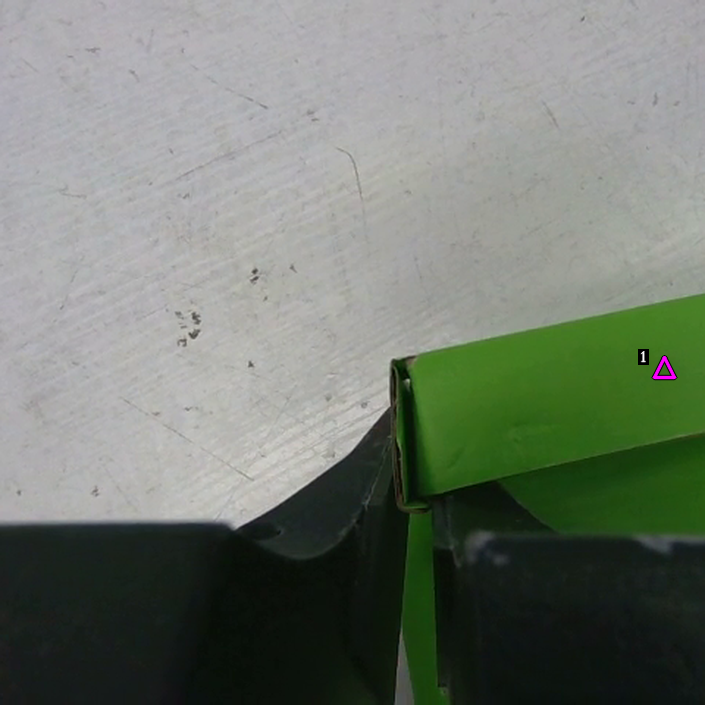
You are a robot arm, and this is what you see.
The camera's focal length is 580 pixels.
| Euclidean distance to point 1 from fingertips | 7.1 centimetres |
